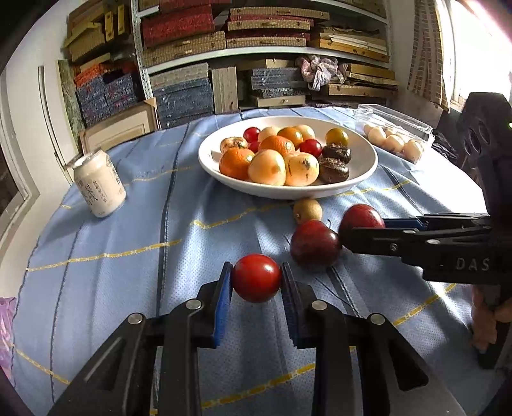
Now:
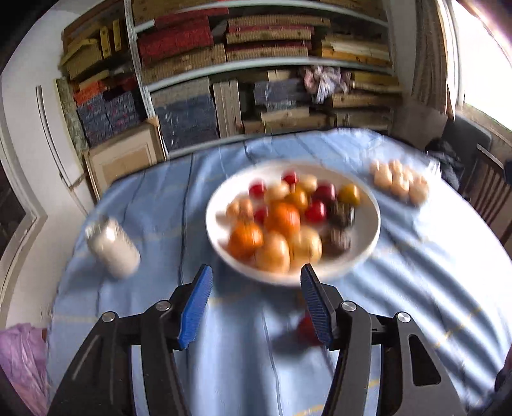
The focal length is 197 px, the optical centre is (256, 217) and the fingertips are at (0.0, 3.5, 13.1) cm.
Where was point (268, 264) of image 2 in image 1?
[262, 176]
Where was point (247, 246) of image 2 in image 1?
[241, 163]
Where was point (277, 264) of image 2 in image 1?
[273, 173]
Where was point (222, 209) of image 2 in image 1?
[216, 149]
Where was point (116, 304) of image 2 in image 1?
[94, 239]
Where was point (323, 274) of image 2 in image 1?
[321, 189]
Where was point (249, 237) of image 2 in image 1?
[242, 156]
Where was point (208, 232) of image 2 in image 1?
[200, 160]
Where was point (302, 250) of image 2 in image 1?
[298, 163]
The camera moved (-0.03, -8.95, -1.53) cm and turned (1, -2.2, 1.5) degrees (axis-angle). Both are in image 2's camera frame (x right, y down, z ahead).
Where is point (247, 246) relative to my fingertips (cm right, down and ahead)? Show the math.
Same point in image 1: (241, 163)
Lens distortion: small
Corrected for the turn = (241, 163) rotated by (-1, 2.2, -1.5) degrees = (247, 167)
Disparity in y = 167 − 246 = -79 px
Pixels from centre = 167 − 217 = -50 px
Depth = (focal length × move down − pixels from centre × move ahead) / disparity = (197 × (-8.95) − (-50) × (-1.53)) / (-79) = (-1763.15 − 76.5) / (-79) = -1839.65 / (-79) = 23.3 cm
Right of the camera = (x − centre x) × depth / focal length = (247 − 256) × 23.3 / 197 = -1.1 cm
Down from the camera = (y − centre y) × depth / focal length = (246 − 217) × 23.3 / 197 = 3.4 cm
Offset = (right, down, depth) − fingertips = (-1.1, 3.4, 23.3) − (0.0, 3.5, 13.1) = (-1.1, -0.1, 10.2) cm
Between the fingers? no
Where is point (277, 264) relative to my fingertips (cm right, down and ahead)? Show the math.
Same point in image 1: (273, 173)
Lens distortion: small
Corrected for the turn = (273, 173) rotated by (-1, 2.2, -1.5) degrees = (279, 176)
Disparity in y = 176 − 264 = -88 px
Pixels from centre = 176 − 217 = -41 px
Depth = (focal length × move down − pixels from centre × move ahead) / disparity = (197 × (-8.95) − (-41) × (-1.53)) / (-88) = (-1763.15 − 62.73) / (-88) = -1825.88 / (-88) = 20.7 cm
Right of the camera = (x − centre x) × depth / focal length = (277 − 256) × 20.7 / 197 = 2.2 cm
Down from the camera = (y − centre y) × depth / focal length = (264 − 217) × 20.7 / 197 = 4.9 cm
Offset = (right, down, depth) − fingertips = (2.2, 4.9, 20.7) − (0.0, 3.5, 13.1) = (2.2, 1.4, 7.6) cm
Between the fingers? no
